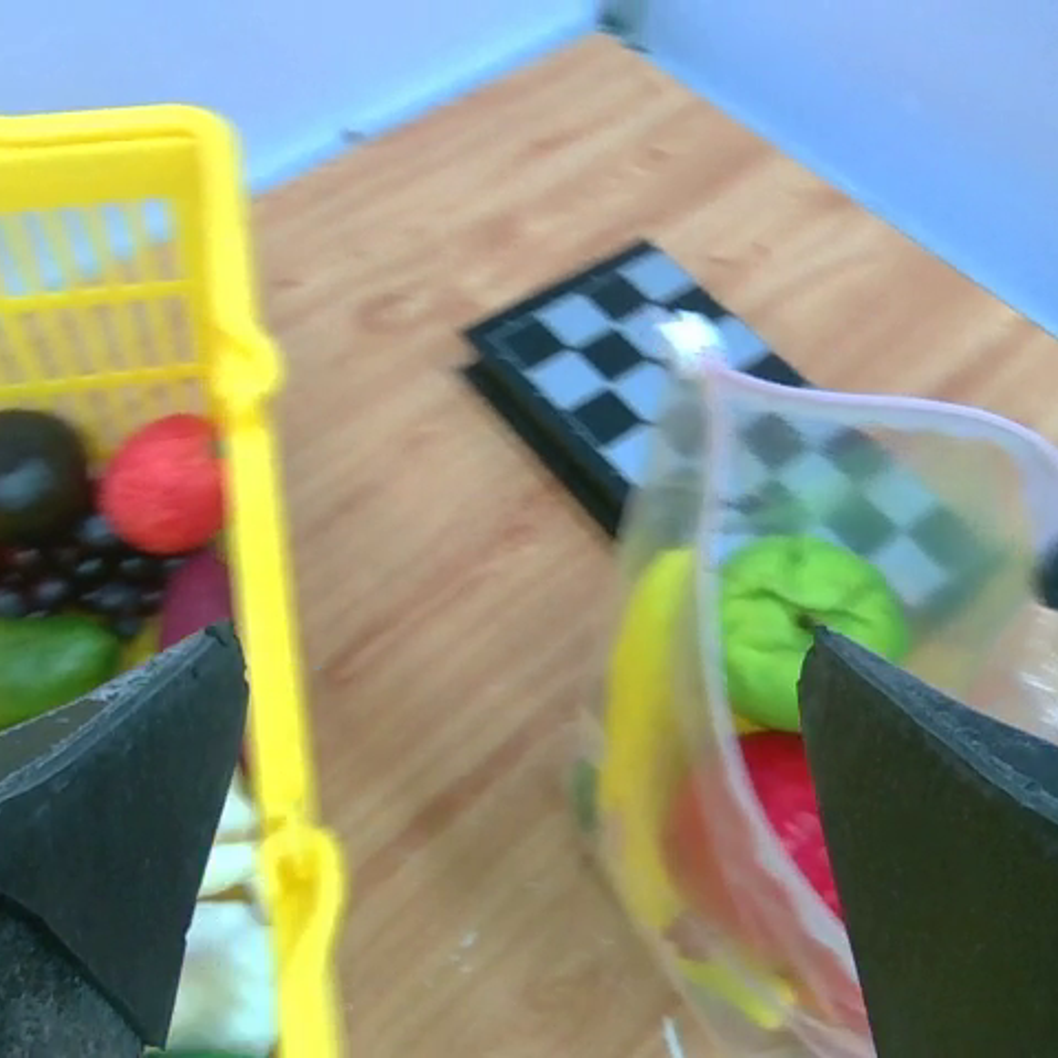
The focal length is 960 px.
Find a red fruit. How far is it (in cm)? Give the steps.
Position in the image: (162, 483)
Endpoints: (162, 419), (162, 554)
Span in the image = 554 - 419 = 135 px
True span: about 6.5 cm
Distance = focal length * true span / span in the image = 960 * 6.5 / 135 = 46.2 cm
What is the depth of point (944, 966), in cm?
9.9
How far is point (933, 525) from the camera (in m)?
0.243
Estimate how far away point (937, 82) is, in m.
0.717
